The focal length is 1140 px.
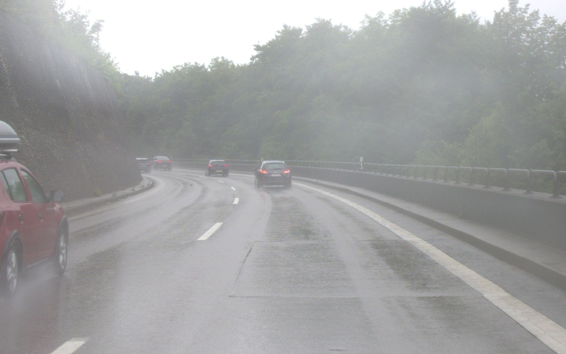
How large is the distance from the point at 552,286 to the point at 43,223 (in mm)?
5989

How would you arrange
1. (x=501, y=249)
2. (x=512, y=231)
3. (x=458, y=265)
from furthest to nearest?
(x=512, y=231) → (x=501, y=249) → (x=458, y=265)

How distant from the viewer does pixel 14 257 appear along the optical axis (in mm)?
10697

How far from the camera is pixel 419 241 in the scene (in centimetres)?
2071

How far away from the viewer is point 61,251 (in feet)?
44.1

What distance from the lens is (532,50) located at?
147 feet

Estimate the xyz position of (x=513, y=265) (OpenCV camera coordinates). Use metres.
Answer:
(3.21, 1.23, 15.78)

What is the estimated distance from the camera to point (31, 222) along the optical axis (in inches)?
427

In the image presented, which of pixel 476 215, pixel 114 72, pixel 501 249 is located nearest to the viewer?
pixel 501 249

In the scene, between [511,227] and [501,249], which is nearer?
[501,249]

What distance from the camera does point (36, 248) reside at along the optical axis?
1293 cm

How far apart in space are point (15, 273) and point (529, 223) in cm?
1036

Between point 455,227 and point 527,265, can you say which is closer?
point 527,265

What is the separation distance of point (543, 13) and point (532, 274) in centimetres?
3034

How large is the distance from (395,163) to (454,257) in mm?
56269

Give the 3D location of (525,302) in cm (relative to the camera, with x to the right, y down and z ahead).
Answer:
(255, 132, 1197)

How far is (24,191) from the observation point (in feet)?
35.3

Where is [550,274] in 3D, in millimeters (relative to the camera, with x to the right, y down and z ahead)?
(3299, 1193, 13971)

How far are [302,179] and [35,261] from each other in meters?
45.4

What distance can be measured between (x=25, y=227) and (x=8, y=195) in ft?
1.35

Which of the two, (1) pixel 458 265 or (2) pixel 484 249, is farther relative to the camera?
(2) pixel 484 249

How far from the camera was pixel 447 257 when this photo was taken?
56.0 feet

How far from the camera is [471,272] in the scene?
15.2 metres
